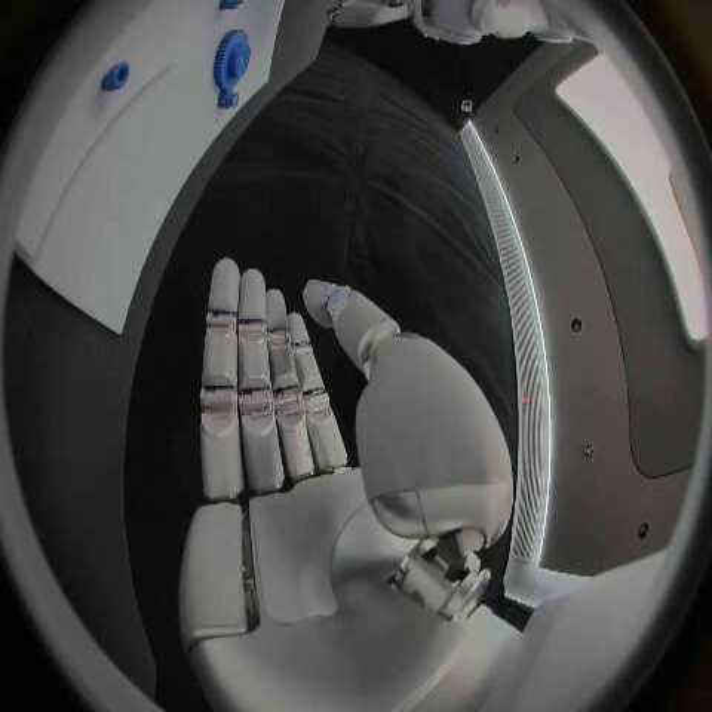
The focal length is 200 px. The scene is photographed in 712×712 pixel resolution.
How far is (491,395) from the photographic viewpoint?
906mm

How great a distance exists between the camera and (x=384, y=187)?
89.1 centimetres

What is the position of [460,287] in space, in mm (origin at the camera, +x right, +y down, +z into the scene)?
(608, -300, 979)

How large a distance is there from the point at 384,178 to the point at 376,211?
25.7 cm

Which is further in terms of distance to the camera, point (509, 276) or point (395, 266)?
point (509, 276)

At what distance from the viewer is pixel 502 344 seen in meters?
1.051

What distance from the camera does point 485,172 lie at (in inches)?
57.57

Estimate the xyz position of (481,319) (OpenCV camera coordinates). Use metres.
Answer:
(0.759, -0.163, 1.003)

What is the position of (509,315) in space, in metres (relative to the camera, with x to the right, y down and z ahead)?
(1.174, -0.234, 1.185)

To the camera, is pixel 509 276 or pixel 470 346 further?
pixel 509 276

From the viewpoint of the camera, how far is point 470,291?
101.8 cm

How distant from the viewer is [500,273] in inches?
50.09

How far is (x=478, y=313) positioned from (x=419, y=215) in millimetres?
556

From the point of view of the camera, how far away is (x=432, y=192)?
109.0 cm

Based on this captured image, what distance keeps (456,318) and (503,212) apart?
129.2 centimetres

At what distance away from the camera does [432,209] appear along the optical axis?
40.83 inches

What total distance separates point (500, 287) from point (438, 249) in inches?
27.53

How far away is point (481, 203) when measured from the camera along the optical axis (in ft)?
4.762

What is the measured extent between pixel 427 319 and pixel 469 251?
691 millimetres

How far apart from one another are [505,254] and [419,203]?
3.087 ft
